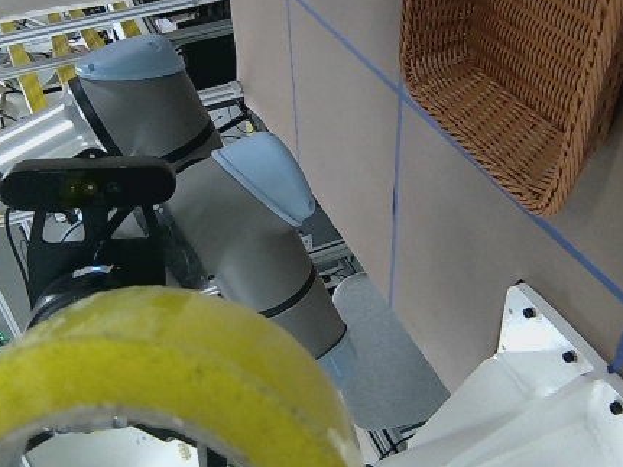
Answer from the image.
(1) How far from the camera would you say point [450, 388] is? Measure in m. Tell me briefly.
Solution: Point [450, 388] sits 0.979 m from the camera.
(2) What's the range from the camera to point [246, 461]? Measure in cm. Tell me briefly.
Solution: Point [246, 461] is at a depth of 11.9 cm.
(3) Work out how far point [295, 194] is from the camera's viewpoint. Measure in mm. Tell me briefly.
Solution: The distance from the camera to point [295, 194] is 453 mm.
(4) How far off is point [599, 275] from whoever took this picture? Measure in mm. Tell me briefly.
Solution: In camera coordinates, point [599, 275] has a depth of 596 mm.
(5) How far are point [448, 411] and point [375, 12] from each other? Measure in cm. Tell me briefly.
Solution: Measured point to point, point [448, 411] and point [375, 12] are 49.0 cm apart.
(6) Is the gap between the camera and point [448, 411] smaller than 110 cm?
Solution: yes
